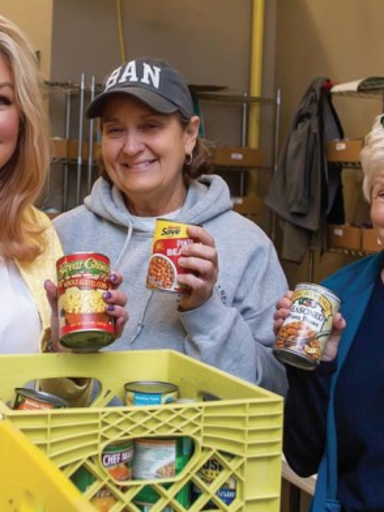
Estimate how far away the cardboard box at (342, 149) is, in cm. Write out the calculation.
Endpoints: (325, 148), (362, 148)
Actual size ~ 20.6 cm
Apparent size = 362 - 325 = 37 px
Focal length ~ 820 px
Depth = focal length * actual size / apparent size = 820 * 20.6 / 37 = 456.5 cm
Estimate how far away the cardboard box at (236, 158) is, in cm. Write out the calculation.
Endpoints: (210, 156), (263, 158)
Actual size ~ 34.9 cm
Apparent size = sqrt((263 - 210)**2 + (158 - 156)**2) = 53 px
Depth = focal length * actual size / apparent size = 820 * 34.9 / 53 = 540.0 cm
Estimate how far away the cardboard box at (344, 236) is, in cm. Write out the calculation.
Endpoints: (327, 238), (361, 238)
Actual size ~ 19.1 cm
Apparent size = 361 - 327 = 34 px
Depth = focal length * actual size / apparent size = 820 * 19.1 / 34 = 460.6 cm
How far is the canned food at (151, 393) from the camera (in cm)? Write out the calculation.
Endpoints: (124, 394), (178, 391)
Actual size ~ 7.6 cm
Apparent size = sqrt((178 - 124)**2 + (394 - 391)**2) = 54 px
Depth = focal length * actual size / apparent size = 820 * 7.6 / 54 = 115.4 cm
